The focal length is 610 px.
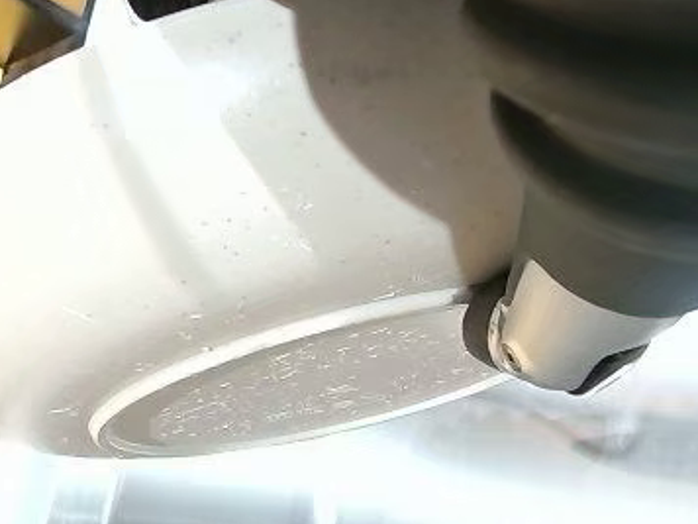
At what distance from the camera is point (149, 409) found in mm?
148

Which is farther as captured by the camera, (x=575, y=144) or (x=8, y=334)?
(x=8, y=334)

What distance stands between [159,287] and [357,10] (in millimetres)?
54

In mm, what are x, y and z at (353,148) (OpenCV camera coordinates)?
(1, -18, 98)

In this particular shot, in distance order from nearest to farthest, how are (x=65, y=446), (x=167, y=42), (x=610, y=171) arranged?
(x=610, y=171), (x=167, y=42), (x=65, y=446)

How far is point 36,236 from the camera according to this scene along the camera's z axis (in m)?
0.104

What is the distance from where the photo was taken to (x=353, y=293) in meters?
0.104

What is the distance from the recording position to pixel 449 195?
0.327ft

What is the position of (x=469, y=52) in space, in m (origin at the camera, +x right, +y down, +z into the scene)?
(0.015, -0.025, 0.075)

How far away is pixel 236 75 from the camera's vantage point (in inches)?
3.75

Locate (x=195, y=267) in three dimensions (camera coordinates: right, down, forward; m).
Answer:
(-0.025, 0.001, 0.100)

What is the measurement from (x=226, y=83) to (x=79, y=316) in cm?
4.8

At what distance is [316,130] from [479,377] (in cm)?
14.1

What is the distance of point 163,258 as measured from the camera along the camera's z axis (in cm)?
10.0

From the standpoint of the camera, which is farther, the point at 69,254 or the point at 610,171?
the point at 69,254

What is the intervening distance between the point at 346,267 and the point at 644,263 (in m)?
0.045

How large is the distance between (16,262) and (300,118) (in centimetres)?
5.6

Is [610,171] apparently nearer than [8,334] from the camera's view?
Yes

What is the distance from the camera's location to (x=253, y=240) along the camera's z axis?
0.099 metres

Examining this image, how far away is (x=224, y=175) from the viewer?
0.321 ft

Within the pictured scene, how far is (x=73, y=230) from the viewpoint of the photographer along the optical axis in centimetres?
10.2

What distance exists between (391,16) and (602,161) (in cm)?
4.5

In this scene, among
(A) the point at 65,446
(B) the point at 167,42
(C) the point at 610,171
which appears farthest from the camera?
(A) the point at 65,446
